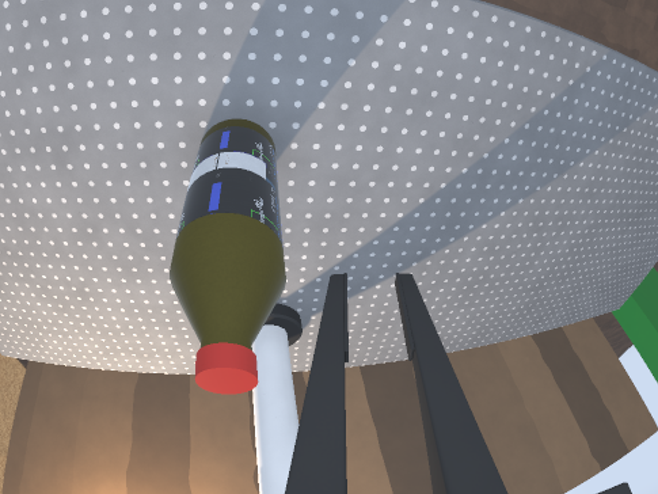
Q: Which one is deeper in the image, point (61, 453) or the bottle near (229, 253)?
A: point (61, 453)
Q: Which one is deeper in the image, point (501, 420) or point (601, 57)?
A: point (501, 420)
Q: Which one is deeper in the image, point (97, 417) or point (251, 71)?
A: point (97, 417)
